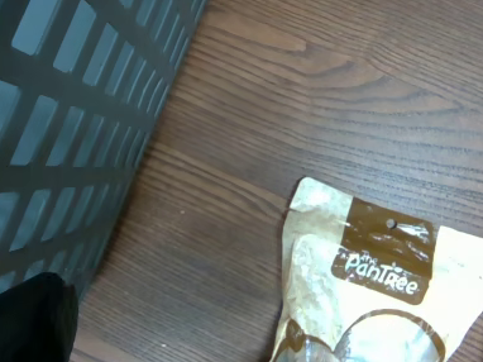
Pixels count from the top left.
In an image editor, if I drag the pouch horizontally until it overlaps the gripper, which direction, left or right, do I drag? Left
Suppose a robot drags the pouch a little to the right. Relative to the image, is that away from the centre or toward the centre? Away from the centre
